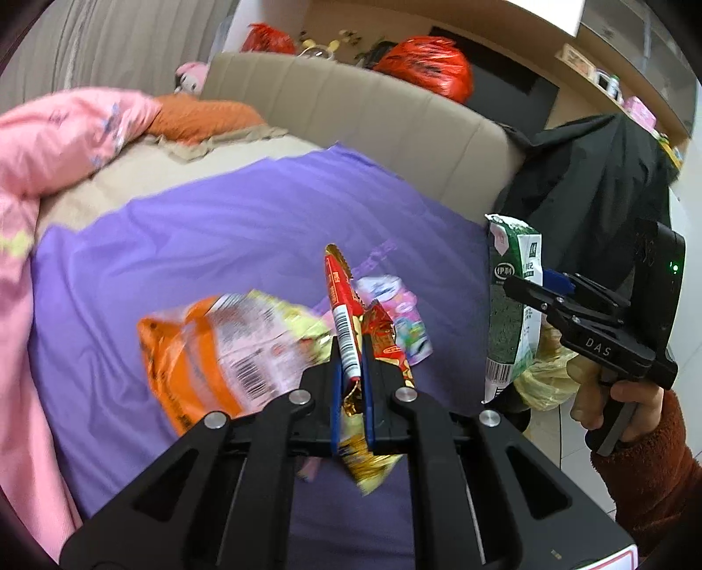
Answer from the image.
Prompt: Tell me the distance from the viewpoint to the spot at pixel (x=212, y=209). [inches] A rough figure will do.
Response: about 16 in

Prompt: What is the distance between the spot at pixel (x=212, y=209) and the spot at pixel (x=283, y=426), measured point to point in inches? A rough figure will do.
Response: about 16 in

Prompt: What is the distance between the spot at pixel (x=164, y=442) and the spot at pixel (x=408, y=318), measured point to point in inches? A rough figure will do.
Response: about 11 in

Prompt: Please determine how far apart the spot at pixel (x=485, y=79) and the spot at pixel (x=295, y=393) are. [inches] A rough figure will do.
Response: about 73 in

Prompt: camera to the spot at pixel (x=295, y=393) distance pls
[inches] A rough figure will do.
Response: about 3 in

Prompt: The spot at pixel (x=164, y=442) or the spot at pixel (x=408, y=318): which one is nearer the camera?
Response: the spot at pixel (x=164, y=442)

